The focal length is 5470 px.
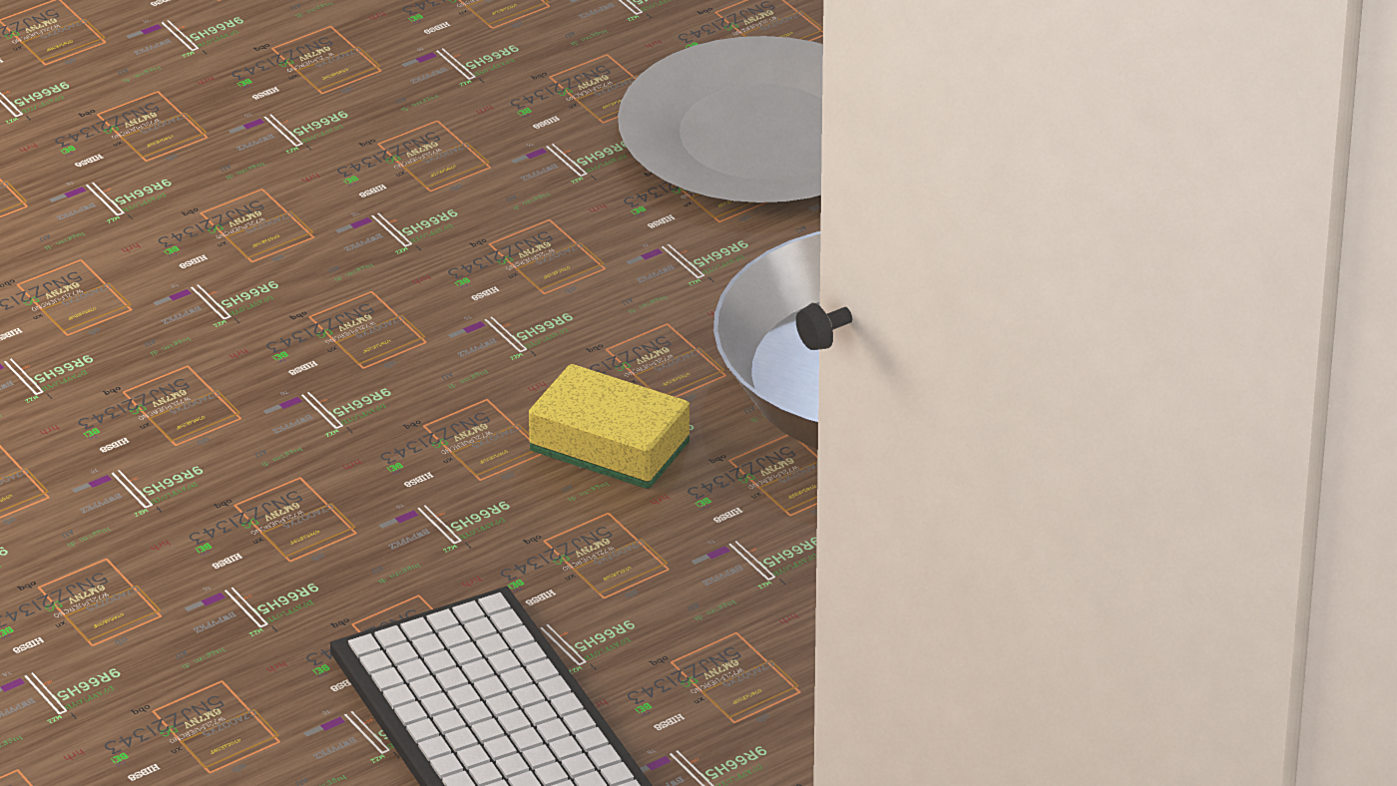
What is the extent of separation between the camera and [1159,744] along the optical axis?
2.995 meters

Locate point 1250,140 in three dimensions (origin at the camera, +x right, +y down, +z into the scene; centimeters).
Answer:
(27.3, -12.5, 270.2)

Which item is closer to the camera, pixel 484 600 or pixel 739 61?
pixel 484 600

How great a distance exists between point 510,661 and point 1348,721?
0.914 m

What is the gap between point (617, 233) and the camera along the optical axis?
4022 millimetres

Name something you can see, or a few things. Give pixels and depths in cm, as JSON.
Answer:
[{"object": "plate", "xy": [731, 119], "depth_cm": 413.0}]

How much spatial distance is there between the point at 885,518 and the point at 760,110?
0.994 m

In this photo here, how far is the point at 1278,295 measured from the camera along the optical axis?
272.9 cm

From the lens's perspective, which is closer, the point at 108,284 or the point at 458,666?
the point at 458,666

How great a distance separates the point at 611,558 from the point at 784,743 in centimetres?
22.3

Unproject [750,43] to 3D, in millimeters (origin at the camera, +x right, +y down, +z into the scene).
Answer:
(40, -268, 4190)

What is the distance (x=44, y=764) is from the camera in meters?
3.566

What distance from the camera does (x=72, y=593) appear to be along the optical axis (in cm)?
370.2

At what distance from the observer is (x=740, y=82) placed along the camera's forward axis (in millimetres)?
4167

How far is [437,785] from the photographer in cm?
352.8

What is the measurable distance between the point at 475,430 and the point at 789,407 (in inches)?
8.73

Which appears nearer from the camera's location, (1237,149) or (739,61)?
(1237,149)

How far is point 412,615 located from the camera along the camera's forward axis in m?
3.661
